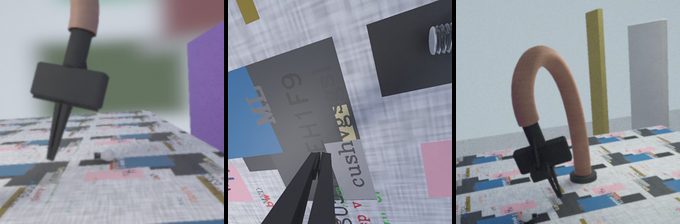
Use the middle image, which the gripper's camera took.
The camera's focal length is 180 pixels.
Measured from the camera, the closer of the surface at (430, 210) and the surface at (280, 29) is the surface at (280, 29).
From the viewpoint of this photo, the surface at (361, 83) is 0.119m away.
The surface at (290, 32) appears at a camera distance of 0.117m.
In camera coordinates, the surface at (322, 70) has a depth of 0.122m.
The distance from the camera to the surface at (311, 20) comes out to 0.111m.
